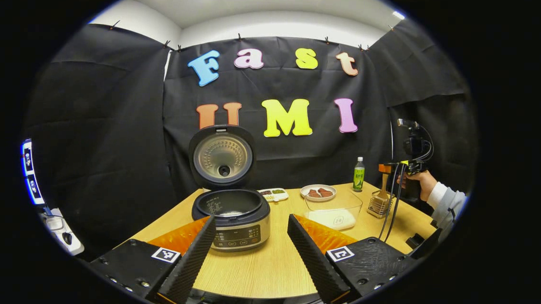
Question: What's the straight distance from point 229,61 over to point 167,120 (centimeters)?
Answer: 68 cm

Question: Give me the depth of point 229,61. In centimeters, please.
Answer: 93 cm

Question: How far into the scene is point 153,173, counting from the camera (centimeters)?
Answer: 78 cm

